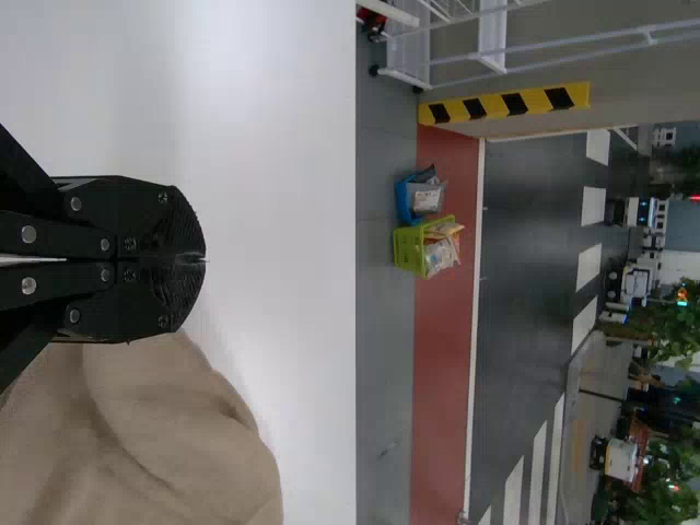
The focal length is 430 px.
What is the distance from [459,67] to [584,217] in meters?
4.88

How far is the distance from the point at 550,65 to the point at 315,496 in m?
1.83

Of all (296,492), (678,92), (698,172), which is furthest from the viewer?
(698,172)

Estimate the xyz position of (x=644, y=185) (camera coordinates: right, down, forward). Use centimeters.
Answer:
(814.2, -201.2, 1172.2)

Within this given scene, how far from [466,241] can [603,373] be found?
636.6 cm

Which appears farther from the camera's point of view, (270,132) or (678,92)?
(678,92)

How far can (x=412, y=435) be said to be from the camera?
252.3cm

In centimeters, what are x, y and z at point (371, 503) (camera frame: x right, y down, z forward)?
(11.5, 128.0, 222.3)

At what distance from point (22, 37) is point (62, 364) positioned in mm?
235

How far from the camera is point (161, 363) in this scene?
1.189 ft

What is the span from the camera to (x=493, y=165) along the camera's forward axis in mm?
3156

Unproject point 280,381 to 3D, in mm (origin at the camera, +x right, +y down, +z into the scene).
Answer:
(-81, 146, 508)

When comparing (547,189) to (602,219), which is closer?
(547,189)

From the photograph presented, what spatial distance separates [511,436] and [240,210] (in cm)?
443.7

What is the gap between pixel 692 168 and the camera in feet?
36.67

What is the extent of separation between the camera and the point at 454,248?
207.5 centimetres

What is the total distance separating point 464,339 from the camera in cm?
301.5

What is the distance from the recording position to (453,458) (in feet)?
9.94

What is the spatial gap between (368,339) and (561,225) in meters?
3.84

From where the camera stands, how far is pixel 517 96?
191.8cm

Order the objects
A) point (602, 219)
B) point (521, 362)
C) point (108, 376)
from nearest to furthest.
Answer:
point (108, 376), point (521, 362), point (602, 219)

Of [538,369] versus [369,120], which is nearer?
[369,120]

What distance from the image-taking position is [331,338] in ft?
1.88
